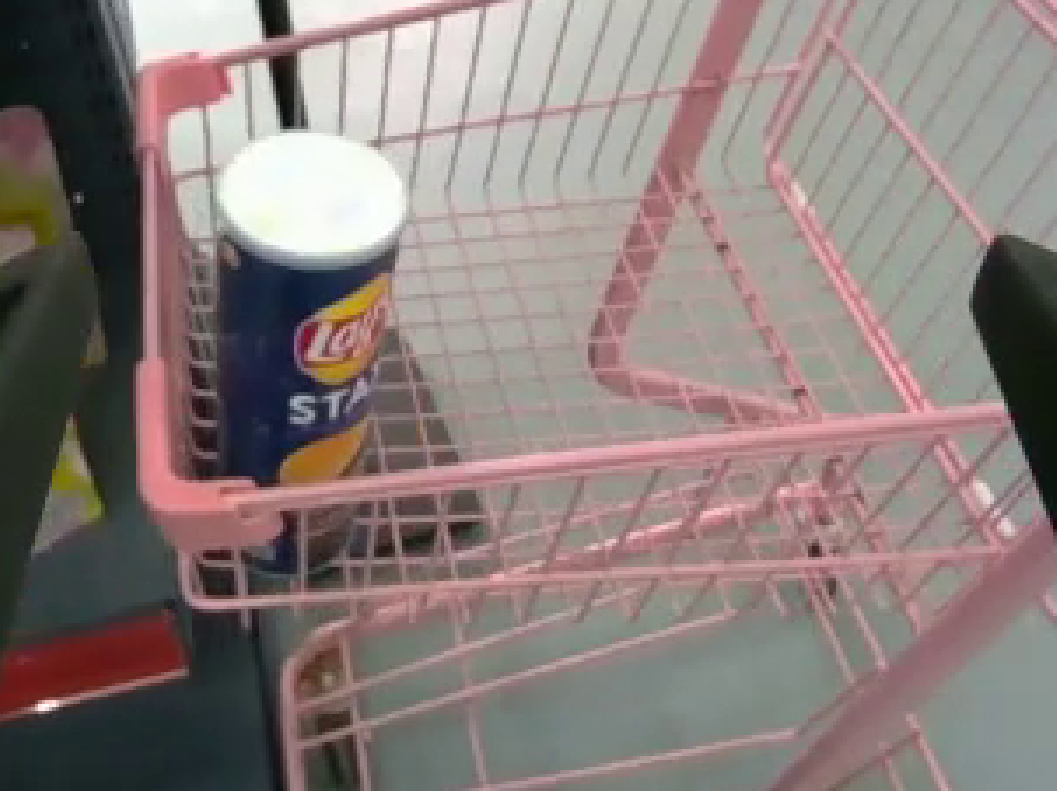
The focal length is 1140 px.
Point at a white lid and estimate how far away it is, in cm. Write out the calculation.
Location: (309, 187)
Endpoints: (218, 199), (407, 199)
Apparent span = 407 - 218 = 189 px
True span ≈ 6.6 cm
Depth = focal length · true span / apparent span = 1140 · 6.6 / 189 = 39.8 cm
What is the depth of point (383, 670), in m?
1.098
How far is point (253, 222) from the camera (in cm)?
38.9
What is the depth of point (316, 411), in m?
0.440
